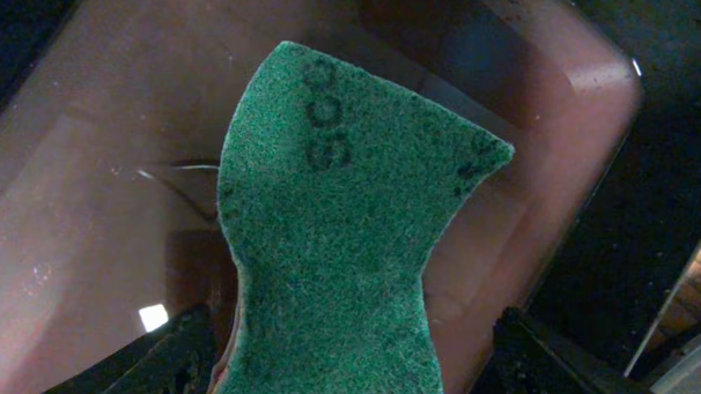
How much further along its pointing direction must the tool tip go to reach the level of the small dark rectangular tray at [87, 193]? Tell me briefly.
Still 26 mm.

lateral delta fingertips to the small dark rectangular tray at [87, 193]
Tell me briefly.
I'd say 77 mm to the left.

Compute the up-down displacement of the small dark rectangular tray at [87, 193] from the gripper's pointing axis in the gripper's own frame. Tell me briefly.
Should be 25 mm up.

